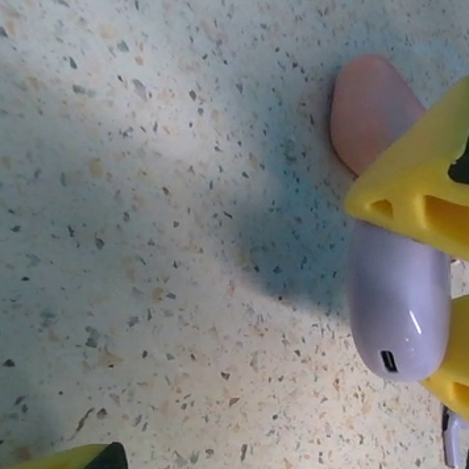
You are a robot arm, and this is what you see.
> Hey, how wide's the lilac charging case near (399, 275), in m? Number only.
0.025
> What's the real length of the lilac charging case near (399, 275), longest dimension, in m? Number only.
0.035
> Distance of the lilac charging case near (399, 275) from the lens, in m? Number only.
0.114
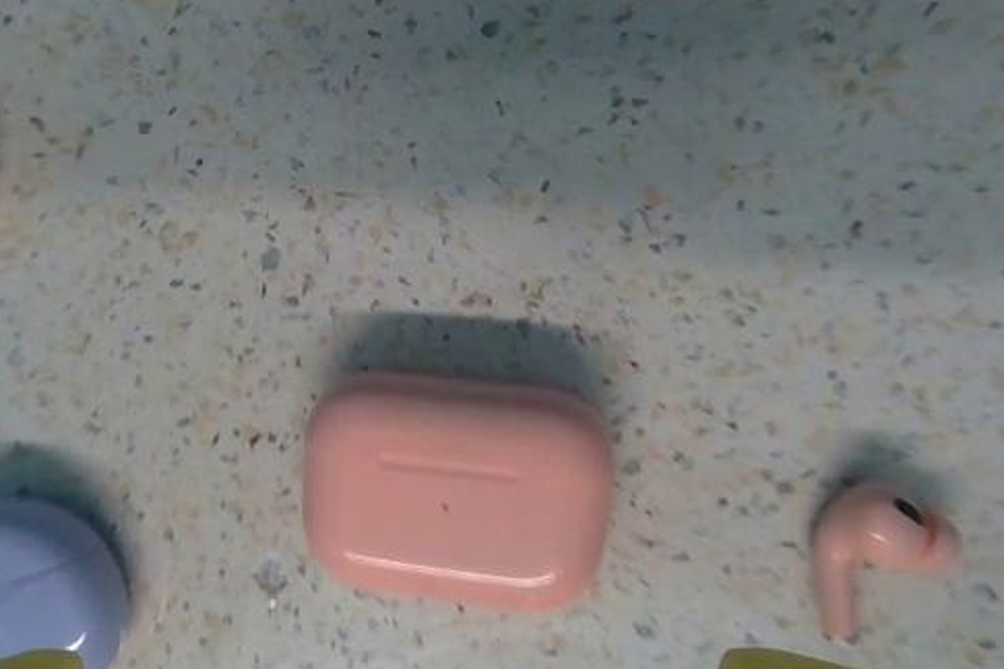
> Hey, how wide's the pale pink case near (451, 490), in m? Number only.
0.058
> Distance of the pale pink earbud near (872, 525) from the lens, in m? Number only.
0.143
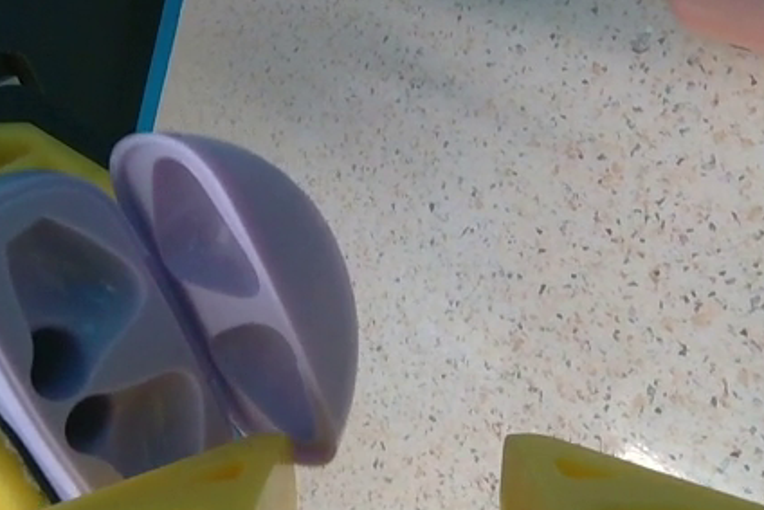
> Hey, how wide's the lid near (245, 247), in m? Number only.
0.022
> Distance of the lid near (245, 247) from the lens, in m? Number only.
0.082
